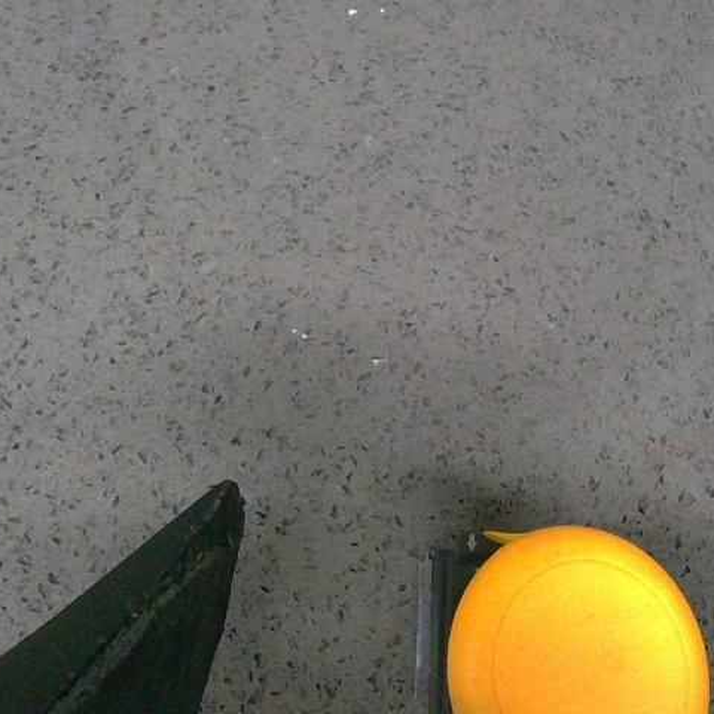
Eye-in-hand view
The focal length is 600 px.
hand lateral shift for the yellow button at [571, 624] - 0.01 m to the right
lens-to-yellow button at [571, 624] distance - 0.08 m
